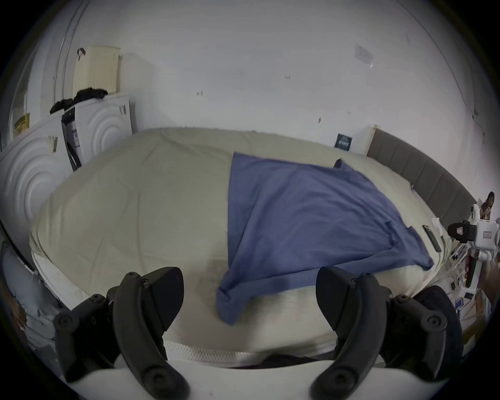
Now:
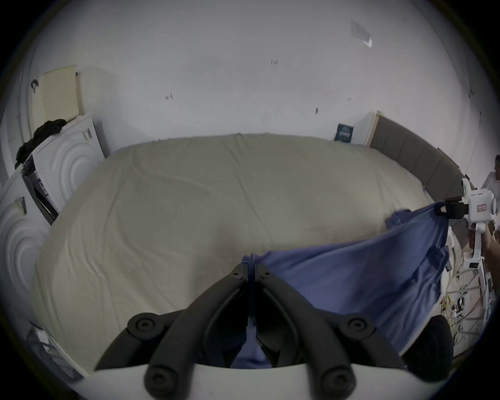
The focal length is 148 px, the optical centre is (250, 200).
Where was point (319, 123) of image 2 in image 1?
[320, 131]
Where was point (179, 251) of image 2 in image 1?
[205, 176]
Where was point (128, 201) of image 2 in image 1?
[164, 153]
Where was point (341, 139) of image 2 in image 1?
[340, 147]
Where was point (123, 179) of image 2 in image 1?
[157, 143]
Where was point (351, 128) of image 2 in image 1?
[350, 138]
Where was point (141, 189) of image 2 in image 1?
[175, 148]
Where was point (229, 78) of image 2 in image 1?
[249, 86]
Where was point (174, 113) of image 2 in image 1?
[201, 107]
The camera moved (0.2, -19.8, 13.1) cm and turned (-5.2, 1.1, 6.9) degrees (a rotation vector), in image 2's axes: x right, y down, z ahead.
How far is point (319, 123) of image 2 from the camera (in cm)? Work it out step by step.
Same point in image 1: (320, 131)
Lens distortion: too large to triangulate
Depth by eye ≈ 93.4 cm
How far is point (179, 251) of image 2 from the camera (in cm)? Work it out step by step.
Same point in image 1: (205, 176)
Lens distortion: too large to triangulate
Depth by eye ≈ 27.6 cm
